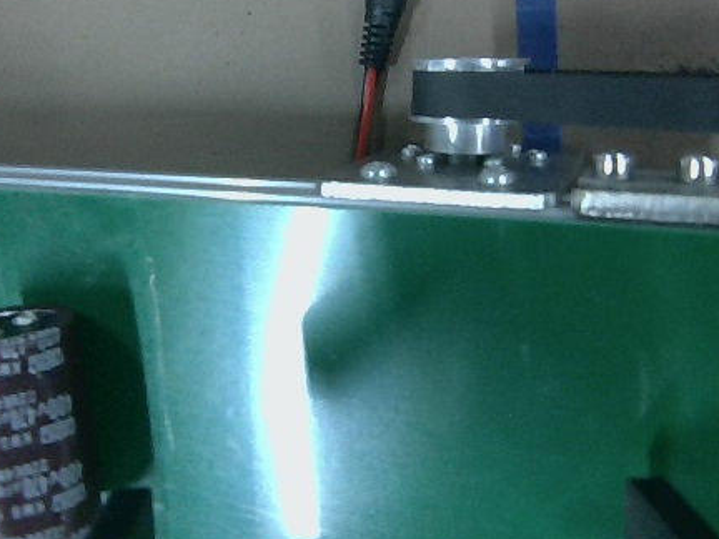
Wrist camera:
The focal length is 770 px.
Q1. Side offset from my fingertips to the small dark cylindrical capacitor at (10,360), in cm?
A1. 8.2 cm left

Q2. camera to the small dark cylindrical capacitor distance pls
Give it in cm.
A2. approximately 17.1 cm

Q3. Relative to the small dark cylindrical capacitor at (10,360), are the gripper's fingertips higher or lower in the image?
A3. lower

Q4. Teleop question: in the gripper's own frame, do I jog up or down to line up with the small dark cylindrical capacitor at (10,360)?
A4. up

